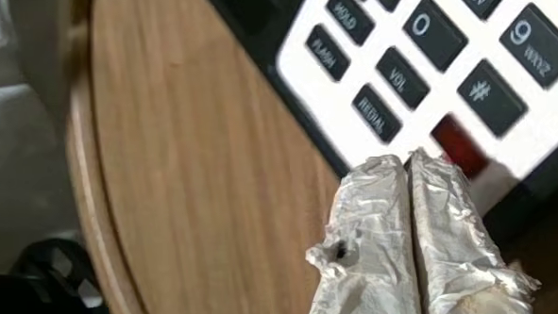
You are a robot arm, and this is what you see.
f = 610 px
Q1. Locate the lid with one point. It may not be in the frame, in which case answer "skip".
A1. skip

Q2. Locate the red key with one point. It may not be in the frame, in which case answer "skip".
A2. (461, 147)

Q3. At which pixel can you see the keypad, and how far away, in inches? It may not be in the frame, in which case answer "skip".
A3. (481, 11), 5.0 inches

